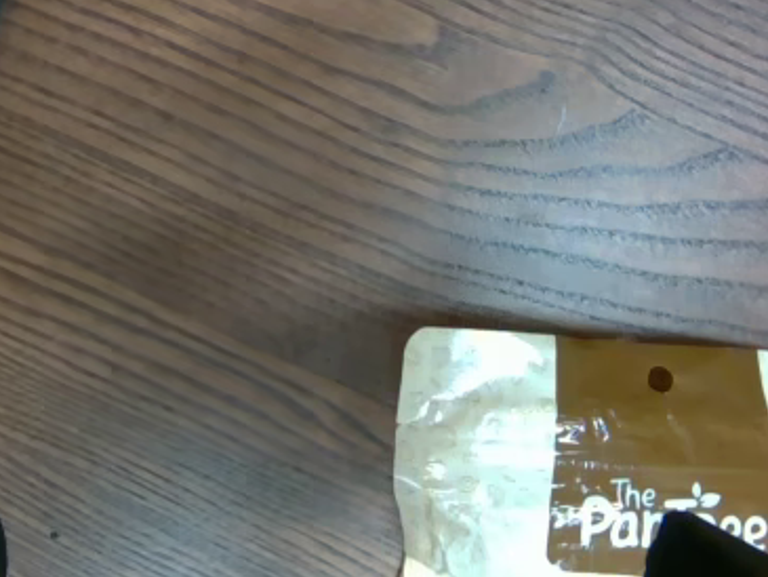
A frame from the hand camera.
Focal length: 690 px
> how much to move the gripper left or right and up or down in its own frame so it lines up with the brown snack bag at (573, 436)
Right: 2.9 in; down: 1.8 in.
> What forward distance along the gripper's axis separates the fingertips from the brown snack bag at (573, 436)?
3.3 in.
